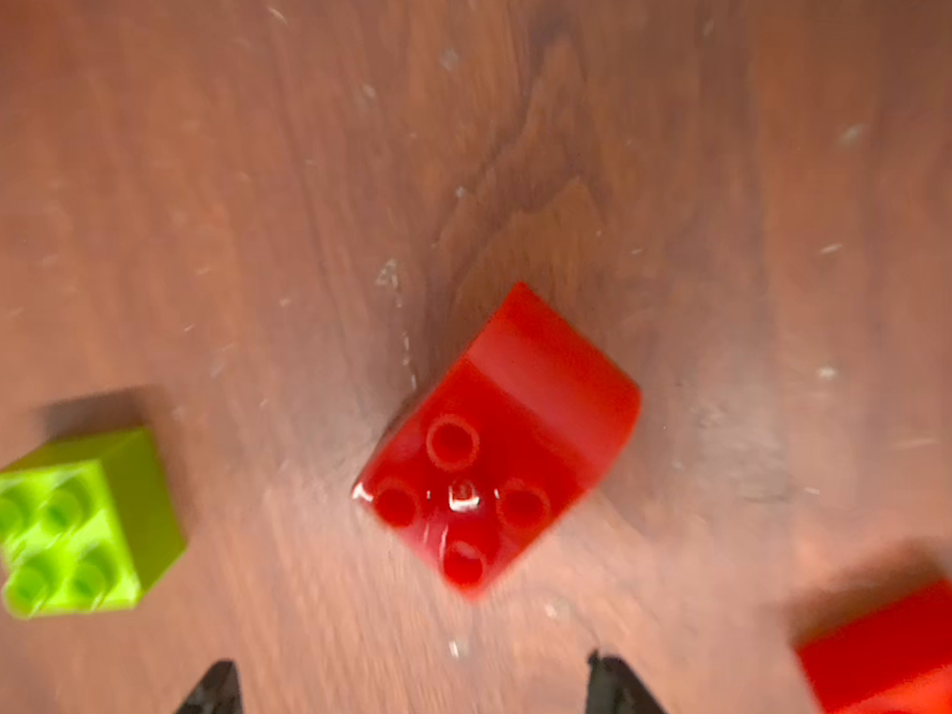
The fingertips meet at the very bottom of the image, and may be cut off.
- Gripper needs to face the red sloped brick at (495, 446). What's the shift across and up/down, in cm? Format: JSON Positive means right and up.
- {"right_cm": 1.2, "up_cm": 2.1}
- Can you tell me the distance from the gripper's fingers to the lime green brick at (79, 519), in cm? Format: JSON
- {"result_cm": 8.5}
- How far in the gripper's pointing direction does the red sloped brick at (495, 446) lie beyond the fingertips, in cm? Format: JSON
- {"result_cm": 3.0}
